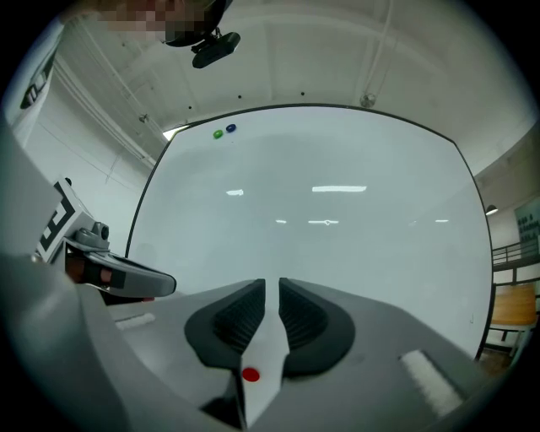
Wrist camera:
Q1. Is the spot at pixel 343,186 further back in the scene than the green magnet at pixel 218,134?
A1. no

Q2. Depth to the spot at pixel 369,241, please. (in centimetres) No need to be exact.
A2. 16

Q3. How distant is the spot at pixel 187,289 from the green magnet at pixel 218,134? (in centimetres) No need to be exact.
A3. 36

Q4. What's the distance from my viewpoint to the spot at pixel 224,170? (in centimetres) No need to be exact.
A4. 25

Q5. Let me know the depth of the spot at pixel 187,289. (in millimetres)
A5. 184

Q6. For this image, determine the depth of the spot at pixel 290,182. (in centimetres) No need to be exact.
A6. 22

